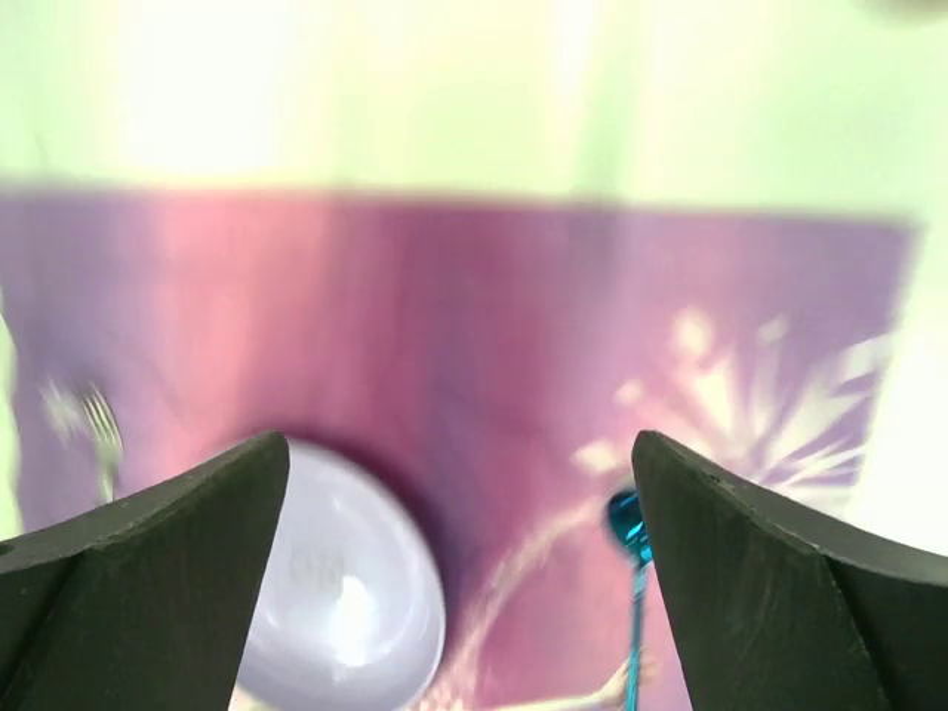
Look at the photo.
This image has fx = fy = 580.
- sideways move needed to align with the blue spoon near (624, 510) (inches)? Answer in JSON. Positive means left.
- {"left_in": -3.4}
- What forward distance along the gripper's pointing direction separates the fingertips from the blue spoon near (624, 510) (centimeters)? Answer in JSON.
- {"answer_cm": 6.2}
